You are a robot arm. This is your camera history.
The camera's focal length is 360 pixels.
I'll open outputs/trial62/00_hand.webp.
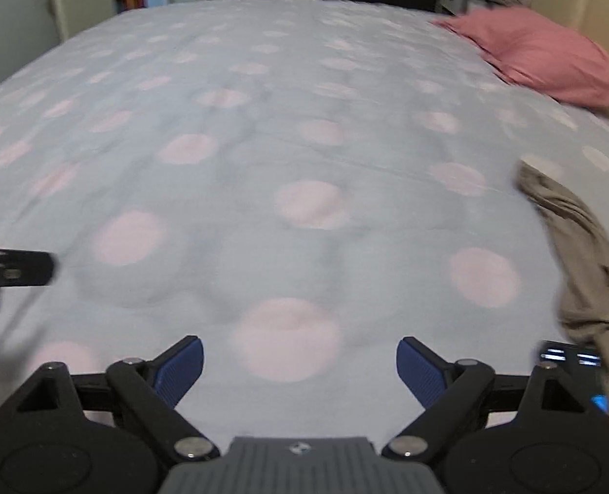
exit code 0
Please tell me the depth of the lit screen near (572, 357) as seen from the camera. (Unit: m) approx. 0.232 m
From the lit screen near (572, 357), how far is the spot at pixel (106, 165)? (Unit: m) approx. 0.537 m
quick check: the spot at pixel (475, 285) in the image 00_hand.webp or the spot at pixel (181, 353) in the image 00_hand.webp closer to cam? the spot at pixel (181, 353) in the image 00_hand.webp
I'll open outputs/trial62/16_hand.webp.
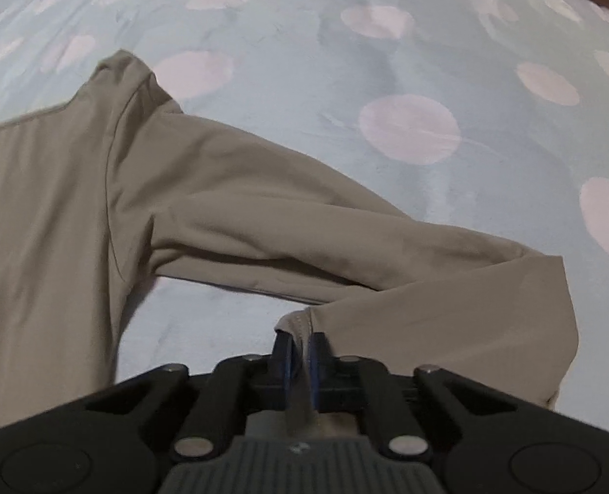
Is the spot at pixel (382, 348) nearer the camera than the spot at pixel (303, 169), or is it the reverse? the spot at pixel (382, 348)
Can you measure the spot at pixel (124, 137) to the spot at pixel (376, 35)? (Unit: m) approx. 0.216 m
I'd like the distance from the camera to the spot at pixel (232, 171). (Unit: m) approx. 0.200 m
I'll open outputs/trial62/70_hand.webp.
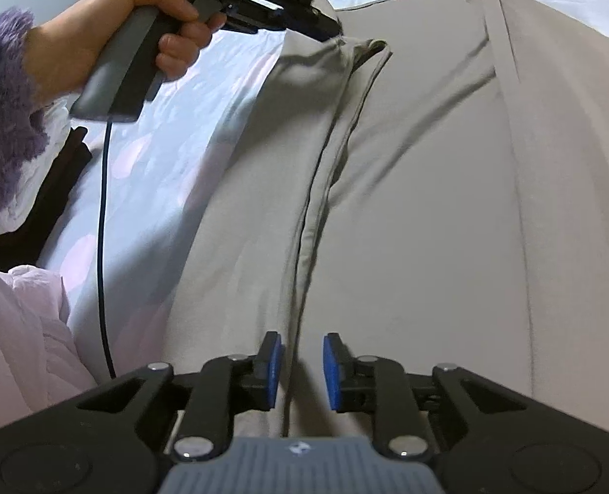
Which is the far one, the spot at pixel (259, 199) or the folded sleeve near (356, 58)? the folded sleeve near (356, 58)
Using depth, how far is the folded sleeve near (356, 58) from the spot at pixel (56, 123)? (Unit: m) approx. 0.431 m
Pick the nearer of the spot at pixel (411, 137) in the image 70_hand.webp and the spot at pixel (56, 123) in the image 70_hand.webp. the spot at pixel (411, 137) in the image 70_hand.webp
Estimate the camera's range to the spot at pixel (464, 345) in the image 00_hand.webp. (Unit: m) approx. 0.257 m
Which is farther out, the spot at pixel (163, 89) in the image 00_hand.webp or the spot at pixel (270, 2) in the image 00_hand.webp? the spot at pixel (270, 2) in the image 00_hand.webp
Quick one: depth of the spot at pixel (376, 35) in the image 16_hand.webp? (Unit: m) approx. 0.269 m
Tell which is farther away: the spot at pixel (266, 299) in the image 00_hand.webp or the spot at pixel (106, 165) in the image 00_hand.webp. the spot at pixel (106, 165) in the image 00_hand.webp
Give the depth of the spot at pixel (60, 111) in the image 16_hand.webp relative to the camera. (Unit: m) approx. 0.239 m
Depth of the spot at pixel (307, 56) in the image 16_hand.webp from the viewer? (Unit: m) approx. 0.256 m
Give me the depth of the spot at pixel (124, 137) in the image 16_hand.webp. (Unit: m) approx. 0.210 m
